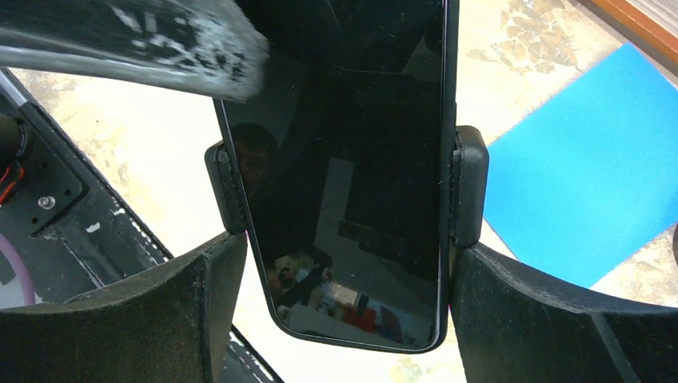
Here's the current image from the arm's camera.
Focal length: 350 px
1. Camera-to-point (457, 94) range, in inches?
About 14.2in.
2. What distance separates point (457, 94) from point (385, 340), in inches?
About 11.6in.
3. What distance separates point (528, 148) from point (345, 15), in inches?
About 12.3in.
